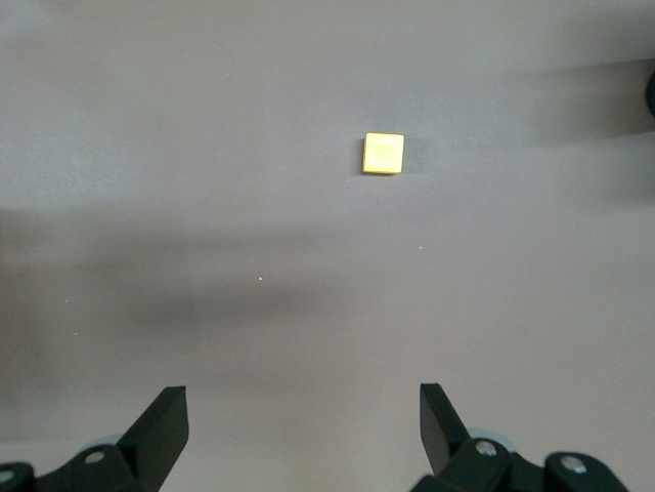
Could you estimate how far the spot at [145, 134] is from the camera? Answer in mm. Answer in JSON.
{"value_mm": 579}
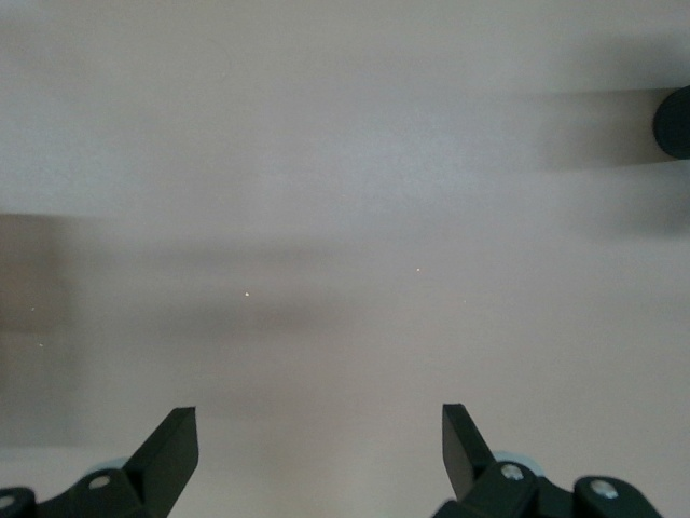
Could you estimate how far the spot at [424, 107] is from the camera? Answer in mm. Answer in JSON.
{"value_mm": 560}
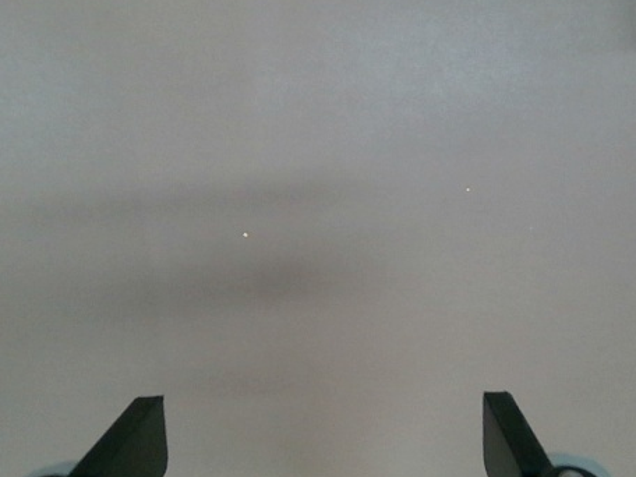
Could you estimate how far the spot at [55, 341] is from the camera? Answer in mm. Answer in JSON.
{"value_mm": 648}
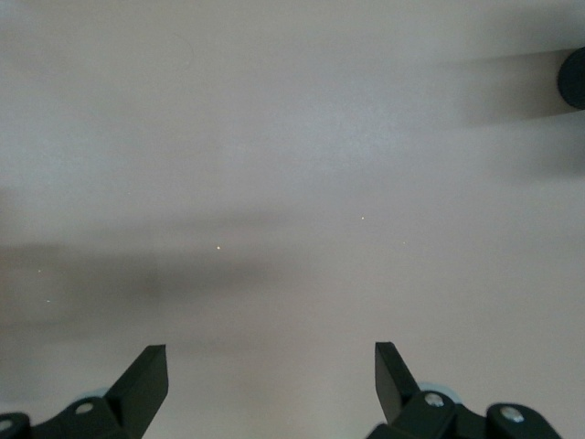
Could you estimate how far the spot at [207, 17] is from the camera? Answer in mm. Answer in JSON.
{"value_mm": 543}
